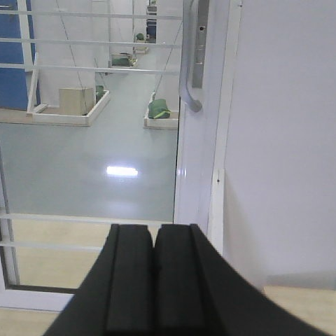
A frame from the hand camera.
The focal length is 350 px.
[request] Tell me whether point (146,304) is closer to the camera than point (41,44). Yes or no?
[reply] yes
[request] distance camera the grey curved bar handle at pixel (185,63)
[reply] 34.0 inches
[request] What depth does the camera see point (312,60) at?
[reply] 35.9 inches
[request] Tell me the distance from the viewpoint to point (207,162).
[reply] 40.1 inches
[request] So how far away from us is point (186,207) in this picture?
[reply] 42.5 inches
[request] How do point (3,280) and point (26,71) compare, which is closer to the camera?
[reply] point (26,71)
